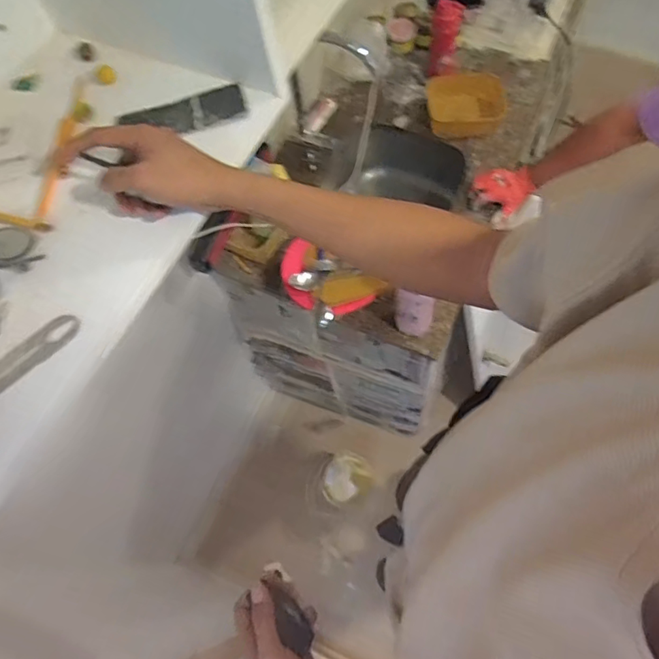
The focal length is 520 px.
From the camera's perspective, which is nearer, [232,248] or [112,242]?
[112,242]

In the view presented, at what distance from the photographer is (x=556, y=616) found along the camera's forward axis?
25.1 centimetres

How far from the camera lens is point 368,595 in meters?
1.80

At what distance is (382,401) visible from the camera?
5.448 ft

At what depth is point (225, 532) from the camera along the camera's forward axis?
1.82 m

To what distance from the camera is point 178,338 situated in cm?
191.3

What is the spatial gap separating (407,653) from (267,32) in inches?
23.45

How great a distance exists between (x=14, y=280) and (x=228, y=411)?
1.48m

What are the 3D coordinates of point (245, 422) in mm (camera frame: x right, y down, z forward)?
(-303, 335, 1983)

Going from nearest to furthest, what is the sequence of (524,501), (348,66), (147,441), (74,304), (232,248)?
(524,501), (74,304), (232,248), (348,66), (147,441)

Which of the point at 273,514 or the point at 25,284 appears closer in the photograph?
the point at 25,284

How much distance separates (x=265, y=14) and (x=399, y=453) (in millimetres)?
1723

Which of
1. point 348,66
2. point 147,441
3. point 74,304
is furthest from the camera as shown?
point 147,441

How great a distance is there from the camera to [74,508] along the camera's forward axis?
165.0 centimetres

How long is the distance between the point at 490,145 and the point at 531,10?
536 millimetres

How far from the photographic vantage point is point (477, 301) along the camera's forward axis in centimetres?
48.7

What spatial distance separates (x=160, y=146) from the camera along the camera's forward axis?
1.594 feet

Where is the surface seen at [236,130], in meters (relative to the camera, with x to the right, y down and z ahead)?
(-0.105, -0.227, 0.587)

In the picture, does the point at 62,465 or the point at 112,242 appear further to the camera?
the point at 62,465

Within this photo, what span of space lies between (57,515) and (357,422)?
98.7cm

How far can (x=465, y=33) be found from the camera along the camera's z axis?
1.46 metres

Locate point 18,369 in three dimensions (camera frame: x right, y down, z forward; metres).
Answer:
(-0.274, 0.034, 0.494)

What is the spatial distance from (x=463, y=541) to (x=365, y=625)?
161.3cm
